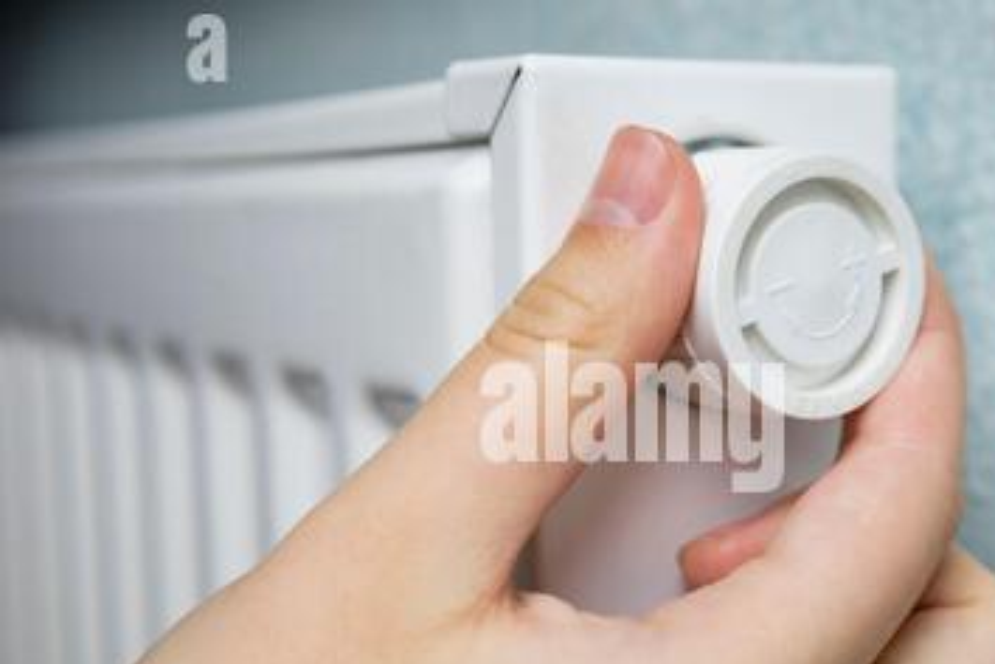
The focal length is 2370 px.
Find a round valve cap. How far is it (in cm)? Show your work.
Position in the image: (802, 279)
Edges: (777, 150), (833, 415)
Apparent size = sqrt((833 - 777)^2 + (415 - 150)^2) = 271 px
Actual size ≈ 3.6 cm
Distance from the camera = focal length * actual size / apparent size = 2370 * 3.6 / 271 = 31.5 cm
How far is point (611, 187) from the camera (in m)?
0.307
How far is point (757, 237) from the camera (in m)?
0.313
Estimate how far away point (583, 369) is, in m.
0.303
